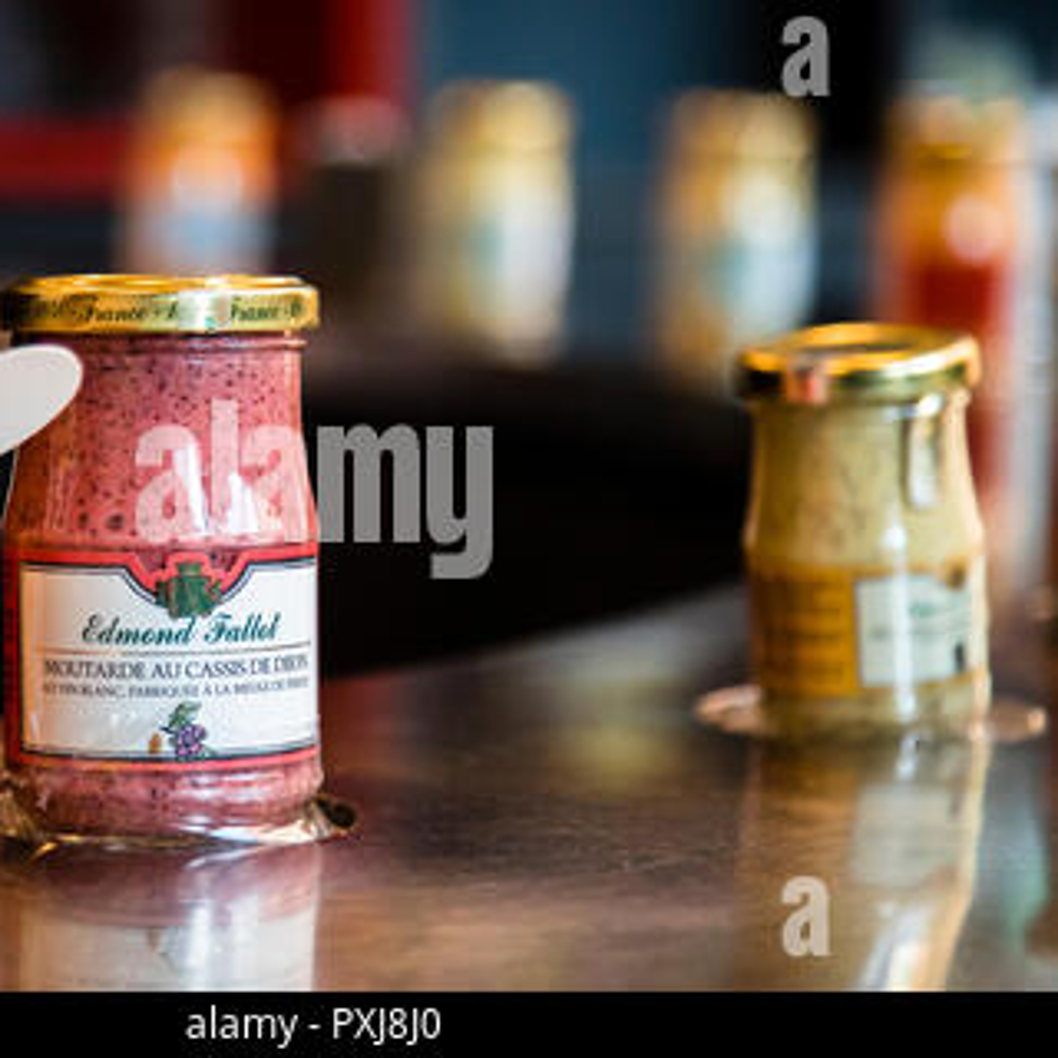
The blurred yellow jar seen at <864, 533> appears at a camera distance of 67.4 cm.
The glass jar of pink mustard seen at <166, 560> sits 57.5 cm from the camera.
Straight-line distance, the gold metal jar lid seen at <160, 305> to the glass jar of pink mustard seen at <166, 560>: 3.9 cm.
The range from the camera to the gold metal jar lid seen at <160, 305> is 57.4 cm.
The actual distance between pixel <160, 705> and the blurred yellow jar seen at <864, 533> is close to 15.9 cm.
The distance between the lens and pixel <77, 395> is 58.5 cm.
